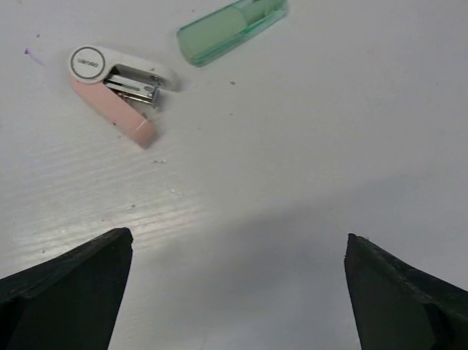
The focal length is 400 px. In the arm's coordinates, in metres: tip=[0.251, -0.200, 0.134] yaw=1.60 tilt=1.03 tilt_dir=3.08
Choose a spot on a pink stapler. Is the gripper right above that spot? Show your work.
Pink stapler: at (109, 78)
Spot straight below the gripper: (216, 246)
Error right in the image ≈ -0.071 m
Error up in the image ≈ 0.105 m
Image right, in the arm's axes = (cos(yaw), sin(yaw)) = (cos(1.60), sin(1.60)) = (-0.029, 1.000)
Image up, in the arm's axes = (-sin(yaw), cos(yaw)) = (-1.000, -0.029)
Move = error right × image right + error up × image up = -0.071 × (-0.029, 1.000) + 0.105 × (-1.000, -0.029) = (-0.103, -0.074) m
Goal = tip + move = (0.251, -0.200) + (-0.103, -0.074) = (0.148, -0.274) m
Distance to move = √((-0.103)² + (-0.074)²) = 0.127 m
Lined up (within 0.02 m)? 0.127 ≥ 0.02, so no
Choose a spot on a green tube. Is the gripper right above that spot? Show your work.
Green tube: at (214, 34)
Spot straight below the gripper: (216, 246)
Error right in the image ≈ -0.005 m
Error up in the image ≈ 0.143 m
Image right, in the arm's axes = (cos(yaw), sin(yaw)) = (cos(1.60), sin(1.60)) = (-0.029, 1.000)
Image up, in the arm's axes = (-sin(yaw), cos(yaw)) = (-1.000, -0.029)
Move = error right × image right + error up × image up = -0.005 × (-0.029, 1.000) + 0.143 × (-1.000, -0.029) = (-0.143, -0.009) m
Goal = tip + move = (0.251, -0.200) + (-0.143, -0.009) = (0.108, -0.209) m
Distance to move = √((-0.143)² + (-0.009)²) = 0.143 m
Lined up (within 0.02 m)? 0.143 ≥ 0.02, so no
